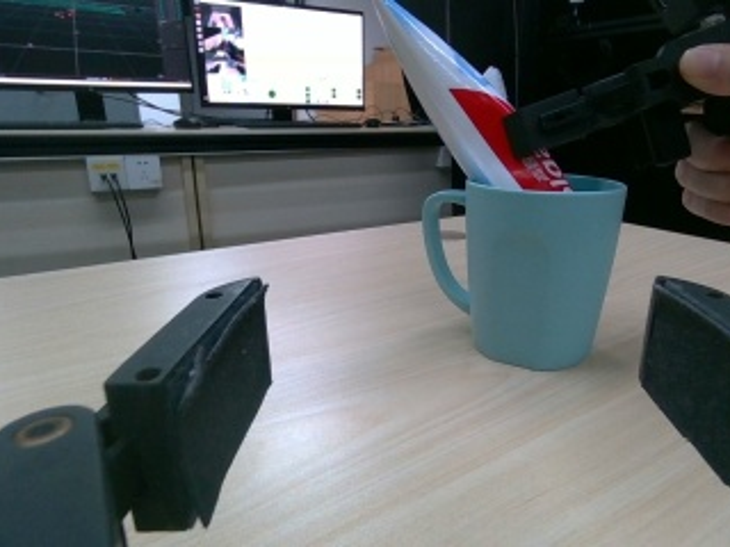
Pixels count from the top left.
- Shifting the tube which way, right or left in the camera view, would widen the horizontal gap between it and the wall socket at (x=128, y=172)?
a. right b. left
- a
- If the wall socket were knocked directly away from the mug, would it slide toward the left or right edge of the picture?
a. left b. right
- a
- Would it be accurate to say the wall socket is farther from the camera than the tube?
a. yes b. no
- a
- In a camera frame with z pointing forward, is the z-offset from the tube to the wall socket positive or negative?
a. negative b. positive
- b
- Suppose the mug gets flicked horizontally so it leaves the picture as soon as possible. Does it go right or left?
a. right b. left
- a
